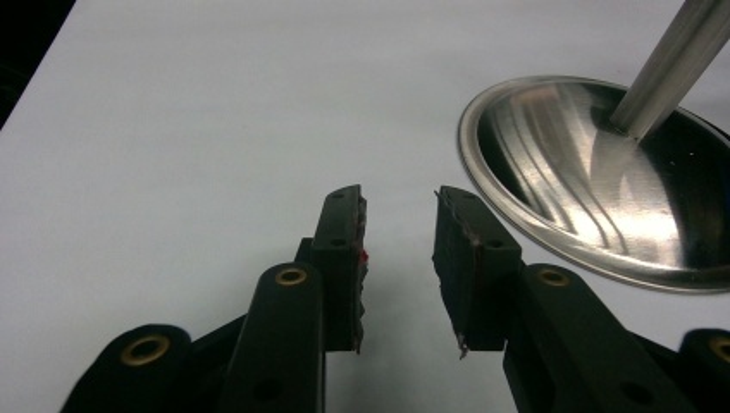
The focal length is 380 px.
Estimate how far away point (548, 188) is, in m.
0.16
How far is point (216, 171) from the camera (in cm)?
16.8
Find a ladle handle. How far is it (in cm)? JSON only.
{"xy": [692, 40], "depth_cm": 13.5}
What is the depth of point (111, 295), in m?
0.13
